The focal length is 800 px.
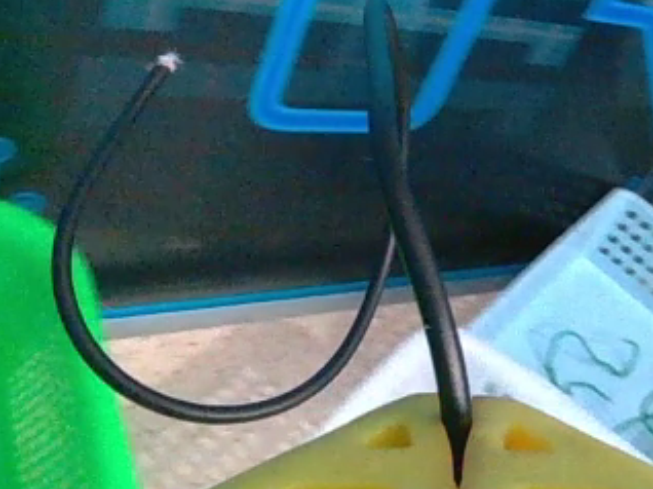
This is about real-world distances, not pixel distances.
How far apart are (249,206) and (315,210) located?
5.1 centimetres

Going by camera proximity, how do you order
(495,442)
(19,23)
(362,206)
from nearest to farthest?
(495,442), (19,23), (362,206)

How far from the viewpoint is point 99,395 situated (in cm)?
39.2

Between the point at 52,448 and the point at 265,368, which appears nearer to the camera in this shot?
the point at 52,448

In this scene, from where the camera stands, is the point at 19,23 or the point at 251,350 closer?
the point at 19,23

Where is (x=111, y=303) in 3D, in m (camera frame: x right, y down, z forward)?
(-0.139, 0.037, 0.560)

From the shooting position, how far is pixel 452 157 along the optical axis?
578 millimetres

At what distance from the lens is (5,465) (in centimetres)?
44.8

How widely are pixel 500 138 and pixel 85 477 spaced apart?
1.163 ft

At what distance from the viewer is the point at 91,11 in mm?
391

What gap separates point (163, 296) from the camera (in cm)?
57.6

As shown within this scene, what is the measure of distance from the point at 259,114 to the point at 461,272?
0.920 ft

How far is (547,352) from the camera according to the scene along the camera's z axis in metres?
0.636

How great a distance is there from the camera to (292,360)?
56.1cm

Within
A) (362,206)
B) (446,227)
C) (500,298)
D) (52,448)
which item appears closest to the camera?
(52,448)

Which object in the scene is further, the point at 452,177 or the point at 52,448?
the point at 452,177

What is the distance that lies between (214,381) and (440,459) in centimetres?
46.8

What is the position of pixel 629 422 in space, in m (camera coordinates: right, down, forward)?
(0.235, 0.139, 0.610)

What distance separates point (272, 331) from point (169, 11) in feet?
0.811

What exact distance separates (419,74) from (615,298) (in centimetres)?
33.3

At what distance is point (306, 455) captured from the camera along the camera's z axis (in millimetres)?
80

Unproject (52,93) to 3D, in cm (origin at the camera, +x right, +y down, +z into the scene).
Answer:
(-13.7, -7.7, 42.0)

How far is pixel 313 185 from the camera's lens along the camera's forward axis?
1.791ft
